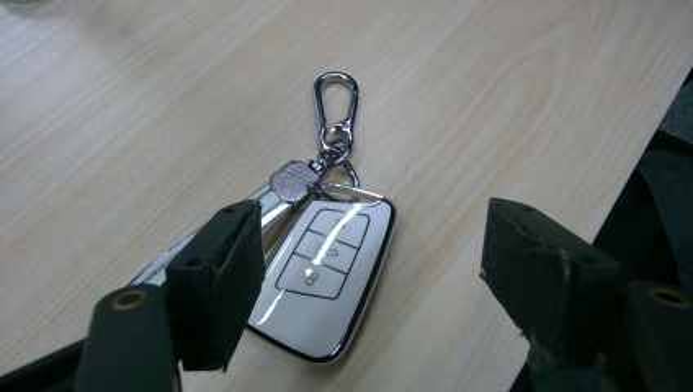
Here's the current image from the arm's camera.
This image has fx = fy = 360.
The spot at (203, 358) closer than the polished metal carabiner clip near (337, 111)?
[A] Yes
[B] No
A
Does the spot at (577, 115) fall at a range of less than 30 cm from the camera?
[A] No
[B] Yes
B
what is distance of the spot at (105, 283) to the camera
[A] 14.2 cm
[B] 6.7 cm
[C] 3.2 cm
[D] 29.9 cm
A
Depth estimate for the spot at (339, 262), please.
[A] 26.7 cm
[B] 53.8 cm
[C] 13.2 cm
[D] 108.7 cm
C
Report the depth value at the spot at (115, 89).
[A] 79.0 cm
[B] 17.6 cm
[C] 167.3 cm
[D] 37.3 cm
B
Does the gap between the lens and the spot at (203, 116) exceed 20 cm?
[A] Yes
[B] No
B
